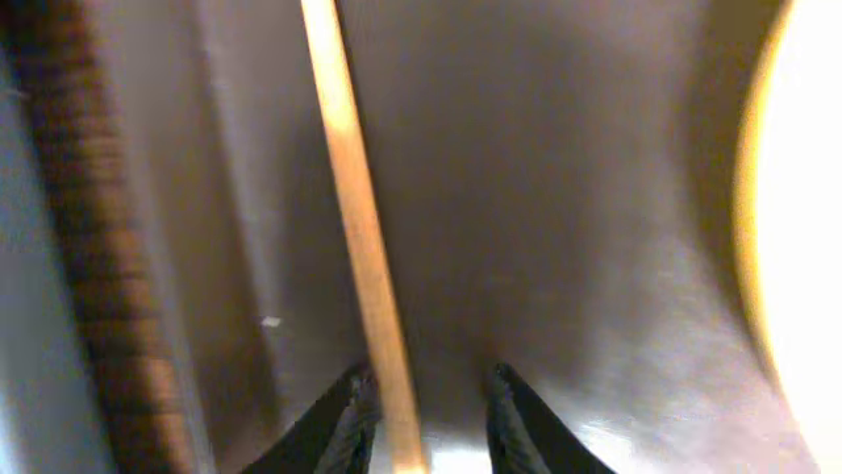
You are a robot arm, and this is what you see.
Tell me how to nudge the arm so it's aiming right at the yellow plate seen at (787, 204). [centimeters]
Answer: The offset is 7.2 centimetres to the right and 4.2 centimetres up.
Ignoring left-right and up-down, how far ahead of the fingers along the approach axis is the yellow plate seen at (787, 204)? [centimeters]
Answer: The yellow plate seen at (787, 204): 0.7 centimetres.
